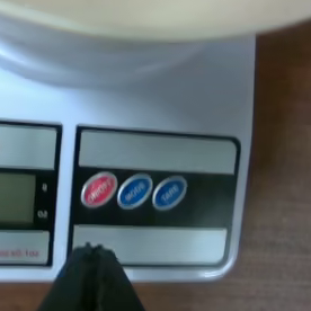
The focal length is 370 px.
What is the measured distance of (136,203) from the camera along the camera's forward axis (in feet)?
0.482

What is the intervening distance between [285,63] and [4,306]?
17.3cm

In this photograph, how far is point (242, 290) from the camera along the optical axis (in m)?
0.185

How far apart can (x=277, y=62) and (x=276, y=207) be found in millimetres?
72

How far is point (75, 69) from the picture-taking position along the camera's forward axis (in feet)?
0.405

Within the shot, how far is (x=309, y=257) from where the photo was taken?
197 millimetres

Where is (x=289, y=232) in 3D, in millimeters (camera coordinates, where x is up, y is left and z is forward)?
(-38, -64, 193)

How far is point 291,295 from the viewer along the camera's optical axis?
194 mm

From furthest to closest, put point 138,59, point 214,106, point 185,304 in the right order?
1. point 185,304
2. point 214,106
3. point 138,59

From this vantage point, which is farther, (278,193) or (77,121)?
(278,193)

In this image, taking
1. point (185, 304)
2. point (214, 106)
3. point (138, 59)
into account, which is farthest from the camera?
point (185, 304)

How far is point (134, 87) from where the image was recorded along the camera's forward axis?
0.462 feet

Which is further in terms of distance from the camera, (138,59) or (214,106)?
(214,106)

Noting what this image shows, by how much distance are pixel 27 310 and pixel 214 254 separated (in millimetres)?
83

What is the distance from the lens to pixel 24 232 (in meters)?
0.134

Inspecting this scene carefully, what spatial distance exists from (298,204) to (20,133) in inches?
5.49

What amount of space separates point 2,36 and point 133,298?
0.288 feet

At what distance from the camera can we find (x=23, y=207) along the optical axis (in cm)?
13.3

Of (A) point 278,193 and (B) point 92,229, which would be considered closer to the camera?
(B) point 92,229

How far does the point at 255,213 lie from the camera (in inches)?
7.37

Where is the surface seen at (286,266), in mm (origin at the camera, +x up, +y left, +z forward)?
(-54, -63, 193)

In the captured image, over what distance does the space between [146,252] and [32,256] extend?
0.046 metres

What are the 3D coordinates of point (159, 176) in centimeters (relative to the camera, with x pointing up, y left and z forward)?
(-0.8, -0.1, 14.8)
